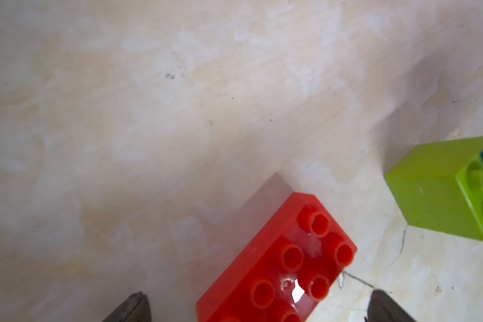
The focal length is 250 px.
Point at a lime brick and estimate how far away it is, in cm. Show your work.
Pixel: (443, 186)
Opposite edges: (437, 142), (458, 235)
Span in the image = √((458 − 437)² + (235 − 142)²) = 95 px
Physical span ≈ 4.3 cm
Distance from the camera = focal length × physical span ÷ span in the image = 250 × 4.3 ÷ 95 = 11.3 cm
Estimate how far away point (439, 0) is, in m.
0.15
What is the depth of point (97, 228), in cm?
9.6
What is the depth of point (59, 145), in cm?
9.4
